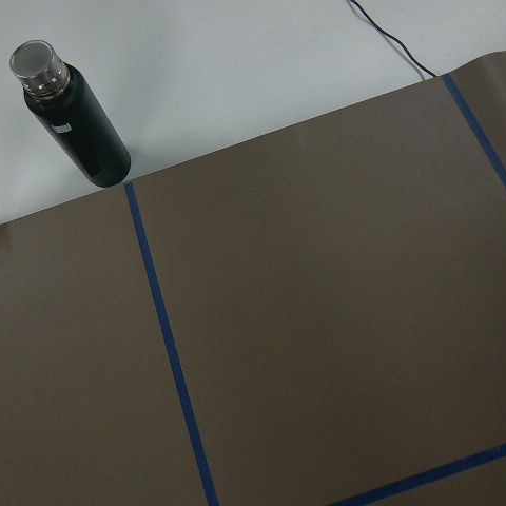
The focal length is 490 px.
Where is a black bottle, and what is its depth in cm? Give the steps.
Pixel: (59, 97)
Opposite edges: (49, 131), (93, 94)
Apparent span = √((93 - 49)² + (131 - 94)²) = 57 px
Actual span ≈ 6.5 cm
Distance = focal length · actual span / apparent span = 490 · 6.5 / 57 = 55.9 cm
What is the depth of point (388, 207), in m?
0.54
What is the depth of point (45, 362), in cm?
52.5
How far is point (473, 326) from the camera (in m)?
0.49
